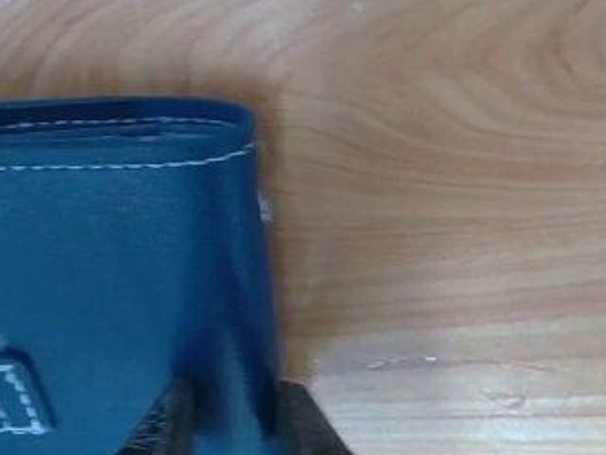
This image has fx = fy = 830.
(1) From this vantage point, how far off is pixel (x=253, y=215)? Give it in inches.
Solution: Around 4.9 inches
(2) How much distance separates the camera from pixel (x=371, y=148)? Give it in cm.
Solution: Around 12.7 centimetres
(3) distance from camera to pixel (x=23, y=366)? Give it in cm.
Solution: Around 14.3 centimetres
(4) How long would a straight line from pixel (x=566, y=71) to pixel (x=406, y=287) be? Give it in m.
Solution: Around 0.043 metres
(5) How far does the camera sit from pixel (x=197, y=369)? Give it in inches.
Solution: Around 5.3 inches
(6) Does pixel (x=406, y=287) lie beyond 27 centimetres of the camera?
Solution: No
